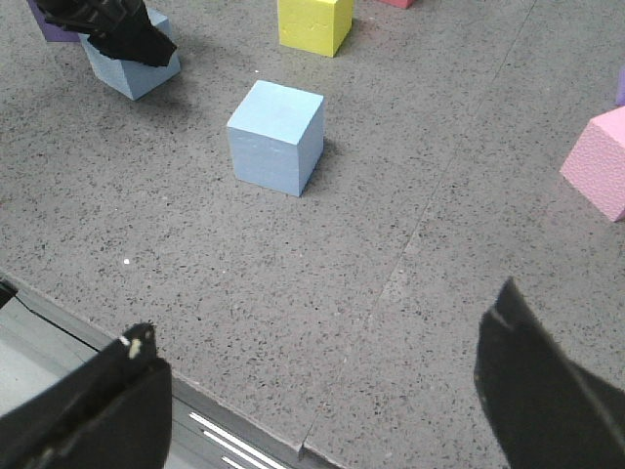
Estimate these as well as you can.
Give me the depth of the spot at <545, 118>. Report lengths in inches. 17.8 inches.
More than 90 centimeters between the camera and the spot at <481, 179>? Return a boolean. False
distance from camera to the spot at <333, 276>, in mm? 353 millimeters.
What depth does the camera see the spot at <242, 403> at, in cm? 29.9 centimeters.
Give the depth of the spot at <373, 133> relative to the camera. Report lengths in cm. 44.2 centimeters.
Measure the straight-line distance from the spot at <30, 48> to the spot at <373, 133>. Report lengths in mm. 380 millimeters.
